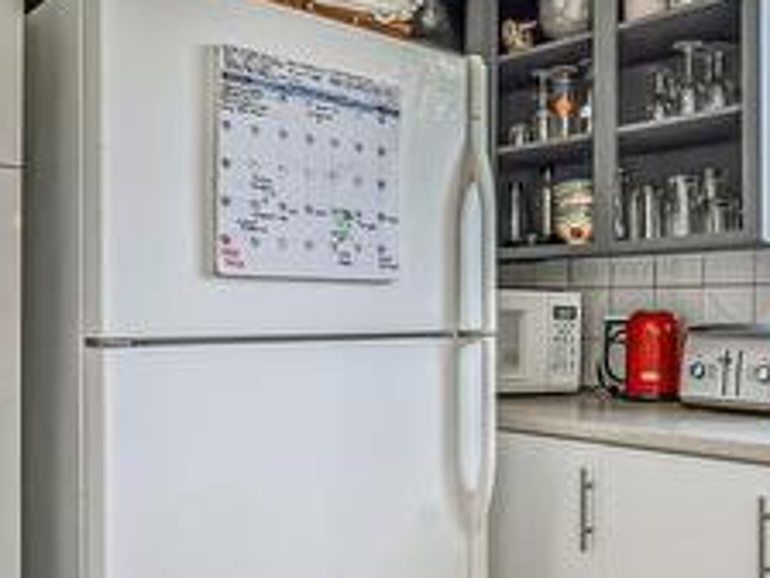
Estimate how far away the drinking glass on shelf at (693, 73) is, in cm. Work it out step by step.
Edges: (690, 40), (693, 114)
Actual size: about 19.2 cm
Size in pixels = sqrt((693 - 690)^2 + (114 - 40)^2) = 74 px
Focal length: about 870 px
Distance = focal length * actual size / size in pixels = 870 * 19.2 / 74 = 225.7 cm
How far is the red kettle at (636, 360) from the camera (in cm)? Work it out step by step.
Edges: (642, 308), (642, 401)
Actual size: about 24.3 cm
Size in pixels = 401 - 308 = 93 px
Distance = focal length * actual size / size in pixels = 870 * 24.3 / 93 = 227.3 cm
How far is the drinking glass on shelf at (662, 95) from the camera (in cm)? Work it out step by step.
Edges: (662, 64), (661, 120)
Actual size: about 14.9 cm
Size in pixels = sqrt((662 - 661)^2 + (120 - 64)^2) = 56 px
Distance = focal length * actual size / size in pixels = 870 * 14.9 / 56 = 231.5 cm
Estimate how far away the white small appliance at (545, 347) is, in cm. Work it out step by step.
Edges: (540, 290), (540, 394)
Actual size: about 28.7 cm
Size in pixels = 394 - 290 = 104 px
Distance = focal length * actual size / size in pixels = 870 * 28.7 / 104 = 240.1 cm
